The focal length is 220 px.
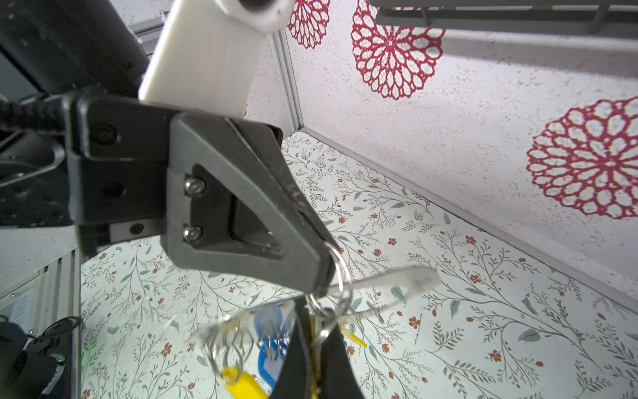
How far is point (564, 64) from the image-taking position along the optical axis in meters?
0.29

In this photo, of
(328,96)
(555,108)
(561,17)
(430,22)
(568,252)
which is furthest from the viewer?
(328,96)

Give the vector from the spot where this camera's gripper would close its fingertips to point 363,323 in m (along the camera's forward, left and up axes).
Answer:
(0.275, -0.077, -0.150)

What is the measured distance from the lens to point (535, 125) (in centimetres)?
34.2

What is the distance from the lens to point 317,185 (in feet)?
1.99

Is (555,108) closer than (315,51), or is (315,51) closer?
(555,108)

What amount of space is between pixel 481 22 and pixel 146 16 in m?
0.63

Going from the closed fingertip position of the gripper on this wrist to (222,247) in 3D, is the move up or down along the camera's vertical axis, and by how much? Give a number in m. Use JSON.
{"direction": "up", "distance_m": 0.028}

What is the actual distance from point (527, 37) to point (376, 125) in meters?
0.31

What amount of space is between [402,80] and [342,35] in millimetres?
180

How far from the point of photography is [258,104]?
2.440 feet

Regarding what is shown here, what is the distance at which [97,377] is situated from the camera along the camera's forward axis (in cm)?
37.9

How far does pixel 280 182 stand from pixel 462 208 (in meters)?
0.54

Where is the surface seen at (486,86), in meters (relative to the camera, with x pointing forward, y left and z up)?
(0.364, -0.277, 0.164)

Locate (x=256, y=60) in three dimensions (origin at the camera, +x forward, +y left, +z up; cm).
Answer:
(11.4, 3.1, 6.4)

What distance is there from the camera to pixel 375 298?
1.290 ft

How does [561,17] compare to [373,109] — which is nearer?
[561,17]

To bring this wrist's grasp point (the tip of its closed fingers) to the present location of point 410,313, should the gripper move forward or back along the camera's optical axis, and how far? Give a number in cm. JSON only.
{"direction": "forward", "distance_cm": 27.4}

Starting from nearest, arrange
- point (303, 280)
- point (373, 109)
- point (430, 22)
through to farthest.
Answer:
point (303, 280), point (430, 22), point (373, 109)

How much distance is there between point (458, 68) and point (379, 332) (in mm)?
432

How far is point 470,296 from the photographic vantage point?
370 mm

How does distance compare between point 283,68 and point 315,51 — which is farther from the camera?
point 283,68

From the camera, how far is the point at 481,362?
313 mm

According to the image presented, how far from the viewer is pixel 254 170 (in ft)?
0.28

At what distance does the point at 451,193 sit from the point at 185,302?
61.0cm

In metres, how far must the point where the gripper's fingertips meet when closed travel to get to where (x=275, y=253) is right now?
0.03

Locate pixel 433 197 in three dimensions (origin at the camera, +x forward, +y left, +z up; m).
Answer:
(0.529, -0.275, -0.007)
